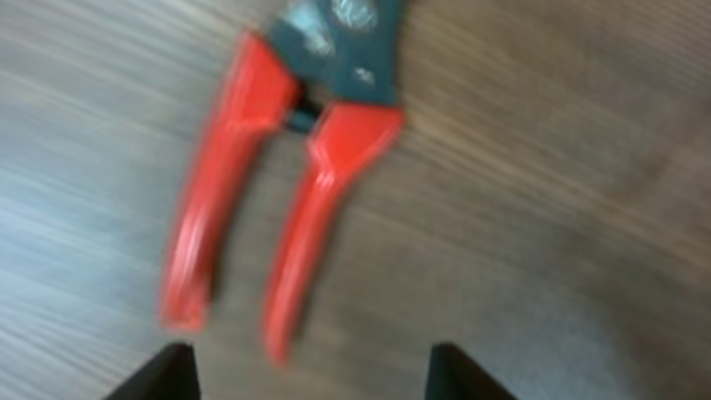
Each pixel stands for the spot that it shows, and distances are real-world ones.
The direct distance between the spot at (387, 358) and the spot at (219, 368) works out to 2.4 inches.
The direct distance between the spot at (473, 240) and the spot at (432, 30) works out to 2.8 inches.
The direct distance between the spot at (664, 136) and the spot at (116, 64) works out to 6.9 inches.
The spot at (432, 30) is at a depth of 6.3 inches.
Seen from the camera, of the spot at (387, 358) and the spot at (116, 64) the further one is the spot at (387, 358).
